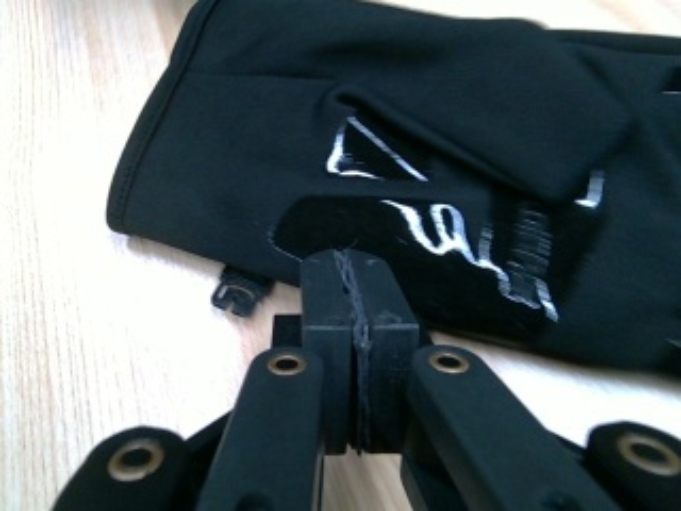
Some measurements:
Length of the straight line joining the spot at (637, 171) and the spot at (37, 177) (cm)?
16.2 cm
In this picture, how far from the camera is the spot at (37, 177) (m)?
0.130 m
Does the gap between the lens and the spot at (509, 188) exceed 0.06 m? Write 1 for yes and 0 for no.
1
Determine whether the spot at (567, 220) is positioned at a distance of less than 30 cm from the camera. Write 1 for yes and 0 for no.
1
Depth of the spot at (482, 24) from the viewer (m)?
0.127 m
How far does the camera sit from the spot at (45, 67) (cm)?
14.7 cm
